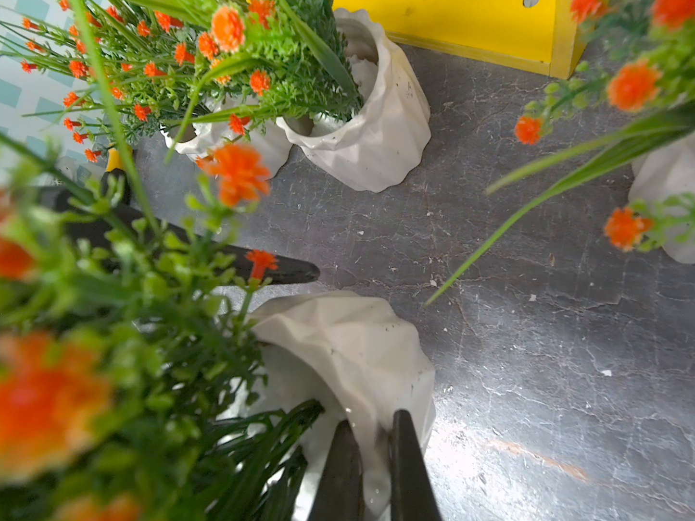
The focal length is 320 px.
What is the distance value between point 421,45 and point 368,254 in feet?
0.529

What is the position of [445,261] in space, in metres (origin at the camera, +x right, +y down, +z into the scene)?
(0.071, 0.000, 0.229)

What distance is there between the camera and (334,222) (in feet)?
0.924

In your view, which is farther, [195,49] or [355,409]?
[195,49]

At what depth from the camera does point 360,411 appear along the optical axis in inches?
3.43

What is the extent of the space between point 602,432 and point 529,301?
7.6 cm

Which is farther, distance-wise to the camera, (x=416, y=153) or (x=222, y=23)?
(x=416, y=153)

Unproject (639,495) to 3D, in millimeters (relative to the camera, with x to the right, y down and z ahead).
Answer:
(156, 117, 162)

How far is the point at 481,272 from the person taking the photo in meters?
0.216

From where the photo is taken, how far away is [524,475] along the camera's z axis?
19.0 cm

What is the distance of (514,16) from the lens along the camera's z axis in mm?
215

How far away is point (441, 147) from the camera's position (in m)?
0.241

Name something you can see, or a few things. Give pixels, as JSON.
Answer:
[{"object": "orange-blossom pot", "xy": [351, 341]}]

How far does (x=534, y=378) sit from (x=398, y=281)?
10.7 centimetres

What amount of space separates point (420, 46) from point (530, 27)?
0.082m

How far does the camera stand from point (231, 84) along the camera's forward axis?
15.2 centimetres

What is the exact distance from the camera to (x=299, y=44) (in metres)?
0.131
